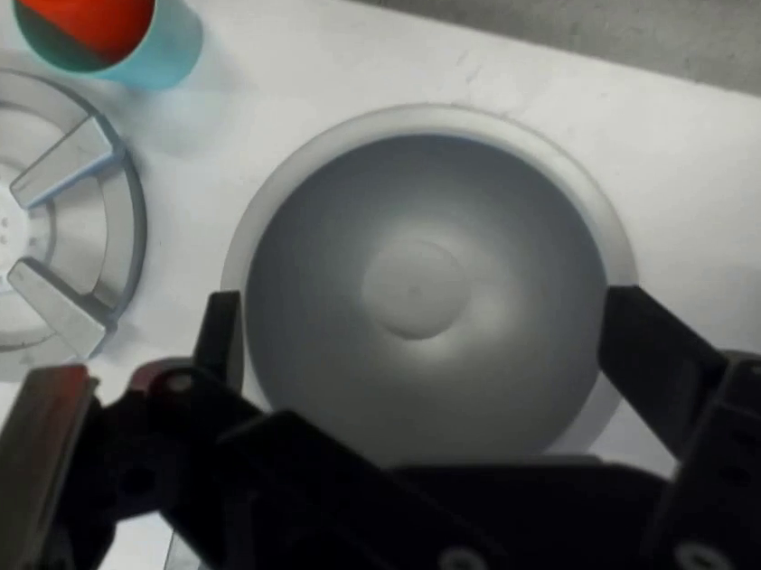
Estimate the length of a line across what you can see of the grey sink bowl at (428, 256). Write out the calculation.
Actual span ≈ 15.8 cm
Edge pixels: (242, 291), (633, 277)
Span in the image = √((633 - 242)² + (291 - 277)²) = 391 px
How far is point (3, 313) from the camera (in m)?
0.30
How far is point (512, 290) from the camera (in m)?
0.29
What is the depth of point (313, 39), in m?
0.28
